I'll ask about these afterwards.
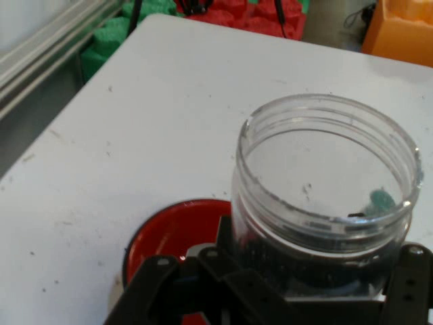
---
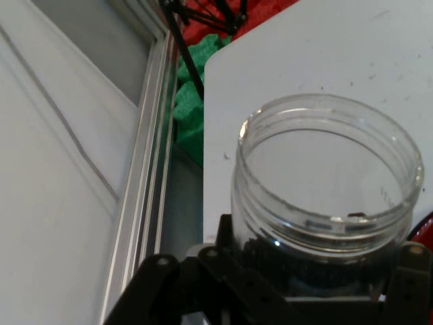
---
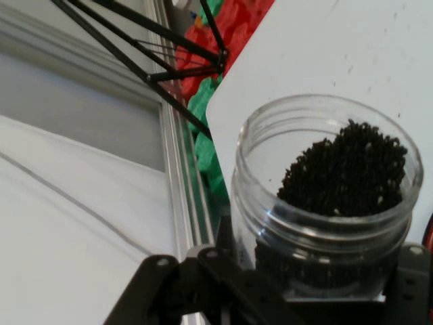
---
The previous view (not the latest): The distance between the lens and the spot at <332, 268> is 135 mm.
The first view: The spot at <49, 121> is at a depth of 938 mm.
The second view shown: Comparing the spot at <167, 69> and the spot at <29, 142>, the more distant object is the spot at <167, 69>.
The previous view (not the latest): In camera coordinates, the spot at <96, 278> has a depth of 607 mm.
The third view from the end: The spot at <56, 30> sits 787 mm from the camera.
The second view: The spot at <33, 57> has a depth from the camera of 682 mm.
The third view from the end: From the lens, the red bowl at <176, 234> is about 415 mm away.
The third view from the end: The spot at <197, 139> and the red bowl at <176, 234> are 195 mm apart.
